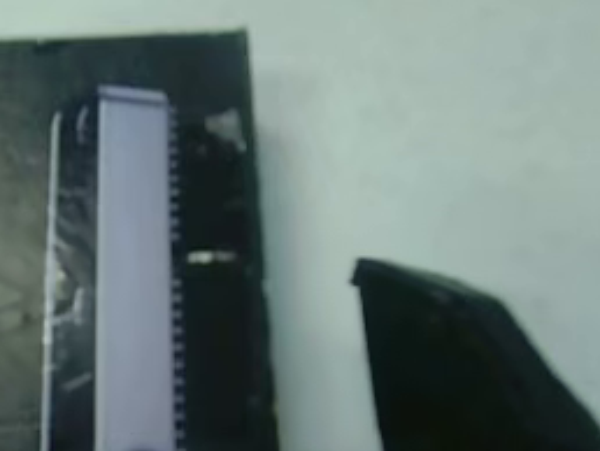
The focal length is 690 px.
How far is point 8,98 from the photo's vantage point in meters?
0.13

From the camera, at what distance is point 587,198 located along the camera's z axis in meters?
0.17

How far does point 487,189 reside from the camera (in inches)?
6.48

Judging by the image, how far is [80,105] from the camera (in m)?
0.13

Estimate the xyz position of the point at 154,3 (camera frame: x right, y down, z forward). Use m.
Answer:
(-0.035, -0.053, 0.171)

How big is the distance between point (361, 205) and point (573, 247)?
42 mm

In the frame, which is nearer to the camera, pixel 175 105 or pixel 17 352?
pixel 17 352

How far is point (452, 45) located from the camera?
179mm

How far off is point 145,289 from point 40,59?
0.05m

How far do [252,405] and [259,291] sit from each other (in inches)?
0.78

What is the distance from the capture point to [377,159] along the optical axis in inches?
6.43

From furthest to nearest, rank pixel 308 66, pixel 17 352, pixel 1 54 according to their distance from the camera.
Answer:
pixel 308 66, pixel 1 54, pixel 17 352

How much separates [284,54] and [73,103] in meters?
0.06

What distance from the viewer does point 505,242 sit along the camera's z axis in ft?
0.52

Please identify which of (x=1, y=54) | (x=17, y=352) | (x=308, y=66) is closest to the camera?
(x=17, y=352)

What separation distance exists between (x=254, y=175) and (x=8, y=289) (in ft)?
0.16

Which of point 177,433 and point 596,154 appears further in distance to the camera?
point 596,154

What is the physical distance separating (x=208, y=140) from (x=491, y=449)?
0.239 ft

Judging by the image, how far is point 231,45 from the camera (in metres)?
0.14

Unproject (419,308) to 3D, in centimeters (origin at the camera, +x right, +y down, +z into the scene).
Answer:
(1.5, 1.1, 9.9)

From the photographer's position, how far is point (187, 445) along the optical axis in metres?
0.10

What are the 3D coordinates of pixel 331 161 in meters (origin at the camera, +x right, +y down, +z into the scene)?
(0.006, -0.014, 0.161)

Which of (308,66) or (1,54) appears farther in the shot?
(308,66)
